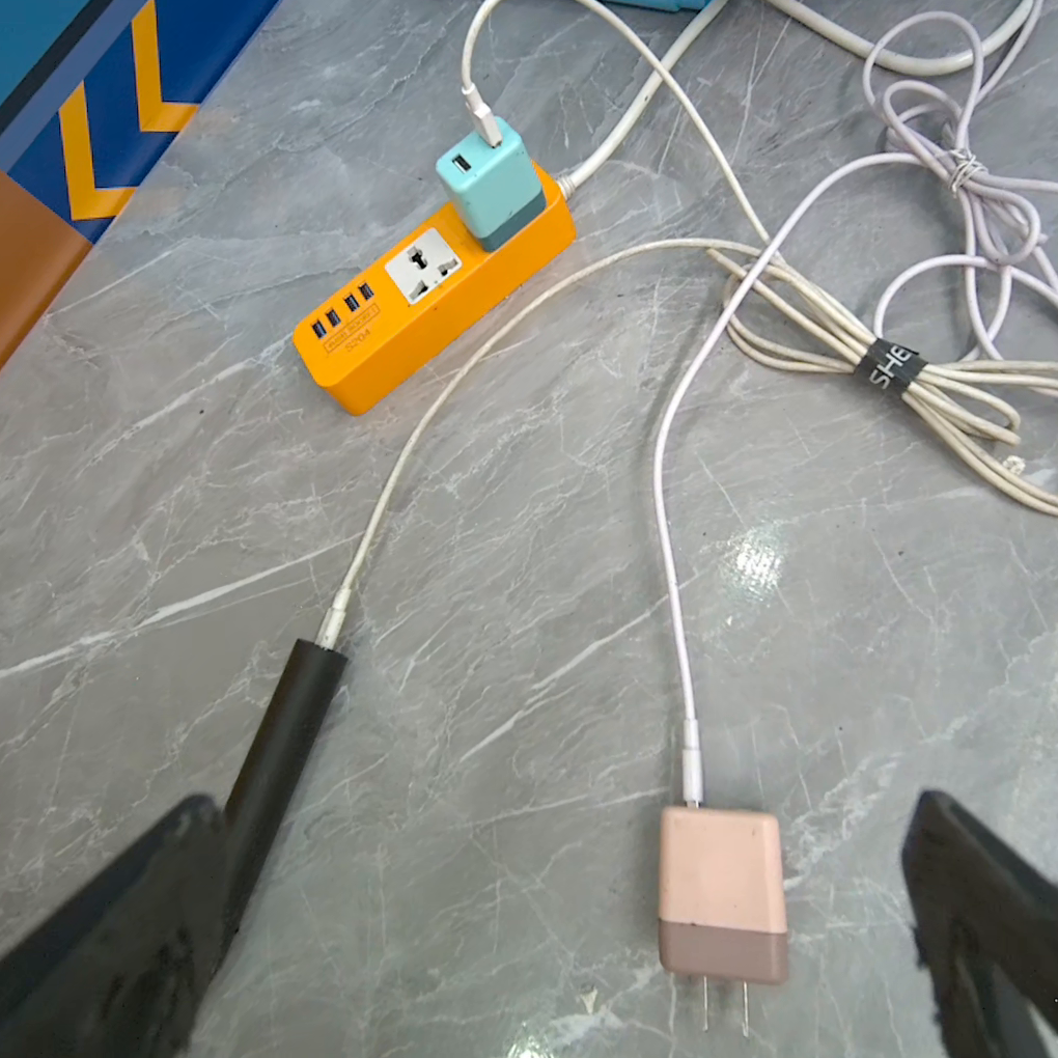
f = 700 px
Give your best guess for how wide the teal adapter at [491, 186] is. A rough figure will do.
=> ~4 cm
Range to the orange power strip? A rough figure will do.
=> ~36 cm
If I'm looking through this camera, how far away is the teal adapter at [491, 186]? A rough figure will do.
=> ~33 cm
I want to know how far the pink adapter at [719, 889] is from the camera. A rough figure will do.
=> ~23 cm
